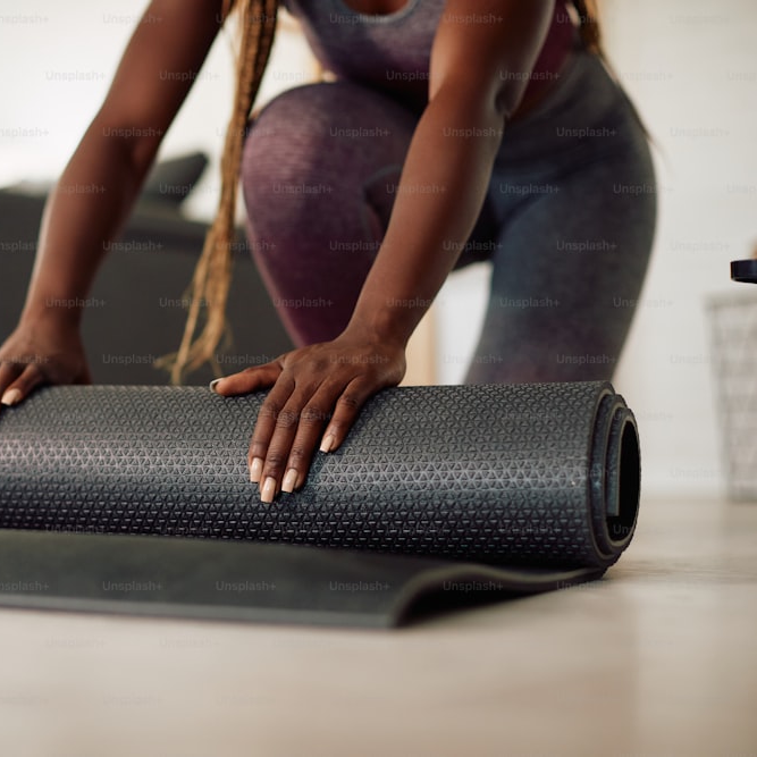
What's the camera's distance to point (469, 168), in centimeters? 120.8 centimeters
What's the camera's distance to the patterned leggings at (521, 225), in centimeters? 156.6 centimeters
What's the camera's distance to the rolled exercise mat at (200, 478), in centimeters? 113.8 centimeters
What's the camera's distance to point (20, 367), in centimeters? 127.2 centimeters
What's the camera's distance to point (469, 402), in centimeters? 111.7 centimeters
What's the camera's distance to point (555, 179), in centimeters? 155.0 centimeters
